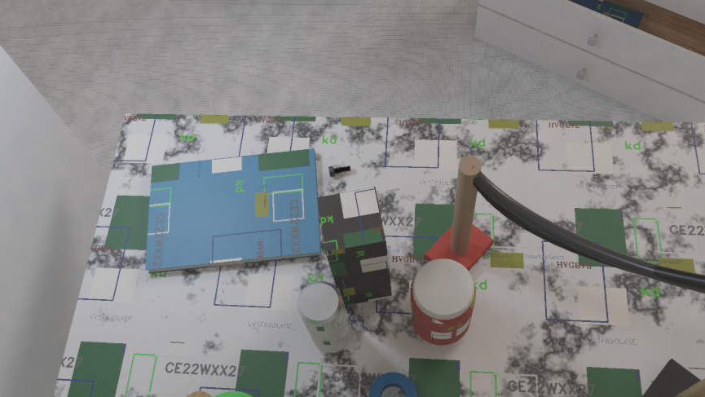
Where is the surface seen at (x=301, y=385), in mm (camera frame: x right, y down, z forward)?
(-65, 241, 899)

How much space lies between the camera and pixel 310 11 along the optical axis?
87.80 inches

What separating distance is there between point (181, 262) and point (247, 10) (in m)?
1.46

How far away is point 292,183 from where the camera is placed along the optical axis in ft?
3.34

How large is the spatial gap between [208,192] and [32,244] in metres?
0.31

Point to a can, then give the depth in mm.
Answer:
(324, 316), 799 mm

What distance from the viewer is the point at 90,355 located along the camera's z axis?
94.2 cm

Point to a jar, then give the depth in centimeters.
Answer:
(442, 302), 80.8 centimeters

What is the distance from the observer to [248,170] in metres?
1.03

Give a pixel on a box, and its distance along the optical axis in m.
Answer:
(355, 244), 0.774 m

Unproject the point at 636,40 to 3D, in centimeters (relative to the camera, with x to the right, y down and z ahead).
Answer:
(71.3, -39.8, 176.0)

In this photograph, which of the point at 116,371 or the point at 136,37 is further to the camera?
the point at 136,37

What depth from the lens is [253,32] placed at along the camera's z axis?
2.21 metres

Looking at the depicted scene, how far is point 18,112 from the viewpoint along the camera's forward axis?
3.435ft

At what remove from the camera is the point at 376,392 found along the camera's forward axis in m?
0.87

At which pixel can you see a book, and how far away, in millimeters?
(233, 211), 1005 millimeters

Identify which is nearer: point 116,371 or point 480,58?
point 116,371

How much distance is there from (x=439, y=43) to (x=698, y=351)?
142.9 cm

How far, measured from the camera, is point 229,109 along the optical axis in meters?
2.09

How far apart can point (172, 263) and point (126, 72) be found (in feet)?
4.51
